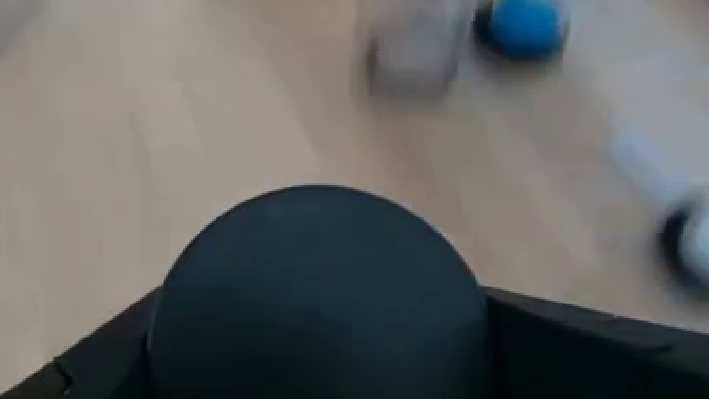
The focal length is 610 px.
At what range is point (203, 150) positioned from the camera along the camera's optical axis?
0.910 ft

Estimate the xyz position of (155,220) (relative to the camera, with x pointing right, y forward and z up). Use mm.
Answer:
(-87, 258, -9)

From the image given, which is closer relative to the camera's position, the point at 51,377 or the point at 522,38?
the point at 51,377

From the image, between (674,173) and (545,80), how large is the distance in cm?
7.1

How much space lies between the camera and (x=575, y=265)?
276mm

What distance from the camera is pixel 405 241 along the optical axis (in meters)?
0.08

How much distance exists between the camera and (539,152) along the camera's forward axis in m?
0.30

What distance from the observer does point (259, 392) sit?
7.4cm

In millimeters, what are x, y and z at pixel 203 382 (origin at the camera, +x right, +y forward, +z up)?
(-19, 74, -23)

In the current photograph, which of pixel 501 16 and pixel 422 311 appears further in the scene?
pixel 501 16

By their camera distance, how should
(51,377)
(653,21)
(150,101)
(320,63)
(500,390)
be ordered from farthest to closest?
1. (653,21)
2. (320,63)
3. (150,101)
4. (500,390)
5. (51,377)

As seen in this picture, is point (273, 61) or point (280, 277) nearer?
point (280, 277)

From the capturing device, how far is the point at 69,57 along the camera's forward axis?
0.29 meters

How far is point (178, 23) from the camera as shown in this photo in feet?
1.02

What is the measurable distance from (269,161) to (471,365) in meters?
0.21

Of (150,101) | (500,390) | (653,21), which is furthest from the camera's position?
(653,21)

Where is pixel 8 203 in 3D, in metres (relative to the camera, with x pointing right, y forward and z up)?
(-0.152, 0.251, -0.002)

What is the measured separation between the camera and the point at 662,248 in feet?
0.93

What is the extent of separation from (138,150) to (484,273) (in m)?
0.16

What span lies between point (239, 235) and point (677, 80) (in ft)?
1.01

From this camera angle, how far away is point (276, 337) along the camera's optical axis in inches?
3.02

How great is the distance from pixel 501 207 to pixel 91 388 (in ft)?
0.79

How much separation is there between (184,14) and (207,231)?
0.26 meters
